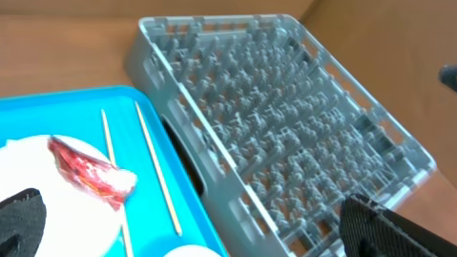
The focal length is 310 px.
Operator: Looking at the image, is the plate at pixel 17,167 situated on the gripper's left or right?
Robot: The plate at pixel 17,167? left.
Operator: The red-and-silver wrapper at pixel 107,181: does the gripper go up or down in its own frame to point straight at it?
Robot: Shift down.
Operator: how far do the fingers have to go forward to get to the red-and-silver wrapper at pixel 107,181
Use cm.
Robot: About 25.0 centimetres along the axis.
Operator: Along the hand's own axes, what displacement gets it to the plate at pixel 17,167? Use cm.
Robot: Move 21.9 centimetres to the left, 17.7 centimetres down and 23.4 centimetres forward.
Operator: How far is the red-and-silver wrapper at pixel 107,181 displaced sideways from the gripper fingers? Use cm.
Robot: Probably 11.5 centimetres to the left.
